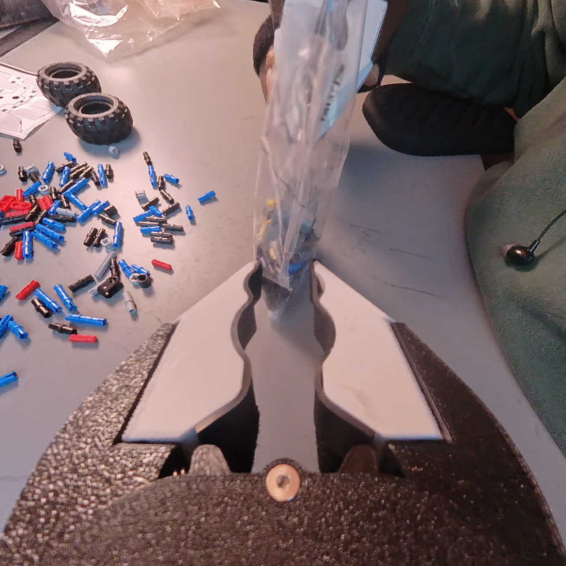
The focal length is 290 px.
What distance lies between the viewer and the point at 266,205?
0.133m

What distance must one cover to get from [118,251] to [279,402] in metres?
0.167

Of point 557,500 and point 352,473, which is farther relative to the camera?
point 557,500

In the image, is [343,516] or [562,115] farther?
[562,115]

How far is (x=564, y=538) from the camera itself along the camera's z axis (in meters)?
0.143

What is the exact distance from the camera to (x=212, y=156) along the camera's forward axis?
30.3 centimetres

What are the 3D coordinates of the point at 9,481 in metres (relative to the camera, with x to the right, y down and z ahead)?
(-0.137, 0.100, 0.147)

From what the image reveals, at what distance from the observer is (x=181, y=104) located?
1.153ft

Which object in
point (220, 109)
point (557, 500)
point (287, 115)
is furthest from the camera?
point (220, 109)

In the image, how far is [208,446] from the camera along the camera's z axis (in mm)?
59

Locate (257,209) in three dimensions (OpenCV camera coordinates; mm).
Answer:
(-12, -34, 139)

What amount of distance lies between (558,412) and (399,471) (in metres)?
0.184

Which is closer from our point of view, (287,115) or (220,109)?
(287,115)

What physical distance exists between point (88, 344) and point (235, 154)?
0.220 meters

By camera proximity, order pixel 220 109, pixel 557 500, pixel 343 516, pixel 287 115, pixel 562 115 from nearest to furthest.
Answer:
1. pixel 343 516
2. pixel 287 115
3. pixel 557 500
4. pixel 562 115
5. pixel 220 109

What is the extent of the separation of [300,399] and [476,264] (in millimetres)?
180

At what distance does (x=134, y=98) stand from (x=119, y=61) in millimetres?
93

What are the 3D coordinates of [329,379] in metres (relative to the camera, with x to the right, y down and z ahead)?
(0.012, 0.025, 0.075)

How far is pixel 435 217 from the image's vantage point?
27.4cm

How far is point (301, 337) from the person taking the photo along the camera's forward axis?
0.200m

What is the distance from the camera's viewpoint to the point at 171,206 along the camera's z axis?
254mm

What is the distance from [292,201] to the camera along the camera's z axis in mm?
125

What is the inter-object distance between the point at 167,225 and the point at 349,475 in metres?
0.233
